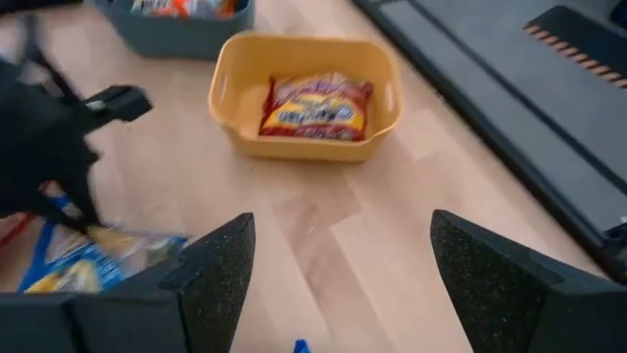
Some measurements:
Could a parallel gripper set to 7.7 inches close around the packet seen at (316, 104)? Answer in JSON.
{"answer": true}
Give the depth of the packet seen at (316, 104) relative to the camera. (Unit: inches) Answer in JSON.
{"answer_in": 14.6}
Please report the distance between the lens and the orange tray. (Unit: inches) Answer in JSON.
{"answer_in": 16.2}
